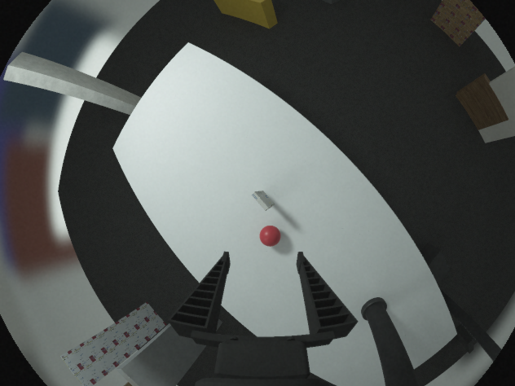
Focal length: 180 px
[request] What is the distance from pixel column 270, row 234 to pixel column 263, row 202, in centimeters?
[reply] 9.2
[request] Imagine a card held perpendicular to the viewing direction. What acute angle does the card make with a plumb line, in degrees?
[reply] 75
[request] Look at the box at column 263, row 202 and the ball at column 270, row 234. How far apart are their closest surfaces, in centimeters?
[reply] 4.7
